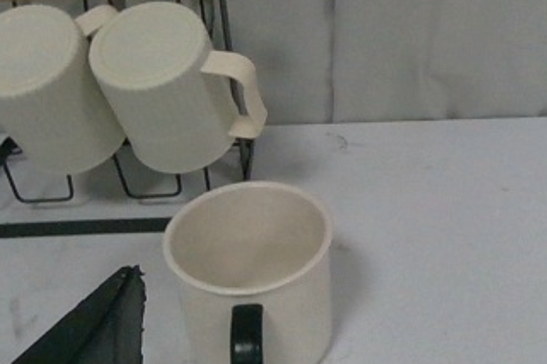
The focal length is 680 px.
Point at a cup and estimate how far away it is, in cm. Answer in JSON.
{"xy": [247, 245], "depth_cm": 43.7}
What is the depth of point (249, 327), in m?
0.321
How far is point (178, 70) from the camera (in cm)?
41.1
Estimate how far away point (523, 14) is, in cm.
55.9
